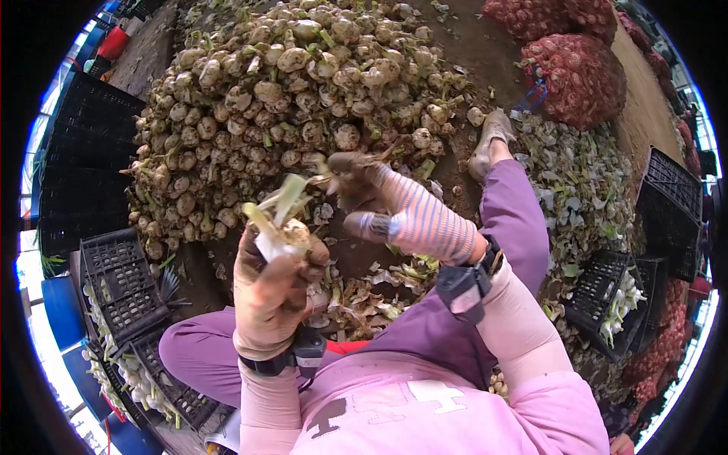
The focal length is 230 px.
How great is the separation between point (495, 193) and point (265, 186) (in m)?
0.537

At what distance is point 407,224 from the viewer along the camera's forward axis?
200 millimetres

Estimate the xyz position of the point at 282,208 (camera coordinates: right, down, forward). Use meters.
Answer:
(-0.067, -0.022, 0.165)

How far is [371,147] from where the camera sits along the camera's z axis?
1.718ft

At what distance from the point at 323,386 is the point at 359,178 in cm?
27.9

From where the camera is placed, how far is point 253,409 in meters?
0.209

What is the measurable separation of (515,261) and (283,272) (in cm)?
27.0

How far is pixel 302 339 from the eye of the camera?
221 millimetres

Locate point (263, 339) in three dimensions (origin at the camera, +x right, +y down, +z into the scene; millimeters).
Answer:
(-97, 92, 179)

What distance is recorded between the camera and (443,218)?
204mm

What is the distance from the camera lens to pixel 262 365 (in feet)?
0.653

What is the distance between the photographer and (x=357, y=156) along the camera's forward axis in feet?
0.712

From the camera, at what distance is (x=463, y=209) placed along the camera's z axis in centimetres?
58.9

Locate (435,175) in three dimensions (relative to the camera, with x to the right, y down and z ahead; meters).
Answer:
(0.168, -0.162, 0.583)

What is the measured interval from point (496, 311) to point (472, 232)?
0.095 m

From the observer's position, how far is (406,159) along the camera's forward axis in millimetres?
545

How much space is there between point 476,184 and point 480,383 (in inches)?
19.46

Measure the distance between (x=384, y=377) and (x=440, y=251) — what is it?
7.28 inches

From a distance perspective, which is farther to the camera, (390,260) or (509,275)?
(390,260)
